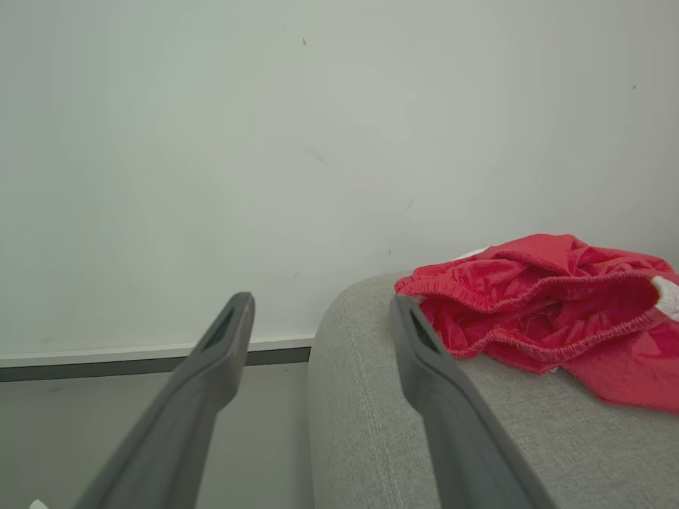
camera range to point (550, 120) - 23.4 inches
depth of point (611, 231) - 27.7 inches
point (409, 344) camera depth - 3.4 inches
